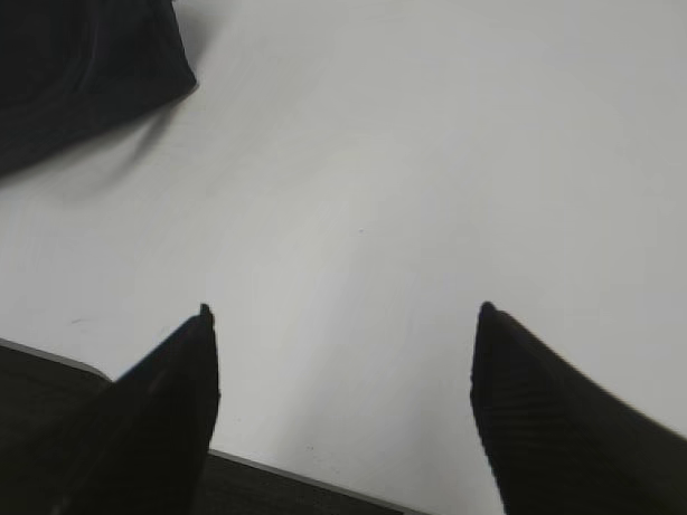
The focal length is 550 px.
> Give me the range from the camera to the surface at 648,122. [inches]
approx. 19 in
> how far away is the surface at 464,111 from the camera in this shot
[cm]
approx. 48 cm
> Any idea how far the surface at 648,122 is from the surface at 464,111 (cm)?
approx. 17 cm
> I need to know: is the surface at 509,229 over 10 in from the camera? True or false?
true
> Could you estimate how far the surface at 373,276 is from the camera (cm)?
approx. 39 cm
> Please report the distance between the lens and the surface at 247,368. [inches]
approx. 14 in
